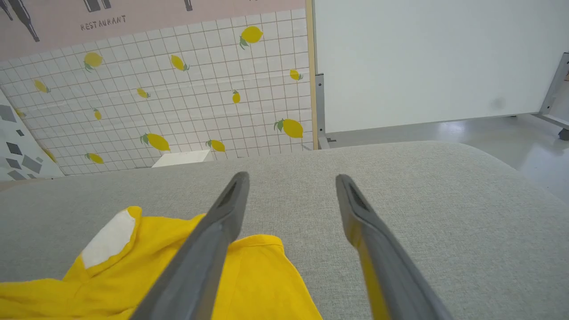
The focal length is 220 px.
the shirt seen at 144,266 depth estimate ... 8.7in
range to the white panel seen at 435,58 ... 35.2in
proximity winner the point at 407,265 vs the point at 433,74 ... the point at 407,265
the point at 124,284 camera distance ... 8.0in
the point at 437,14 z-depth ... 31.9in
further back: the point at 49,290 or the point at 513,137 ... the point at 513,137
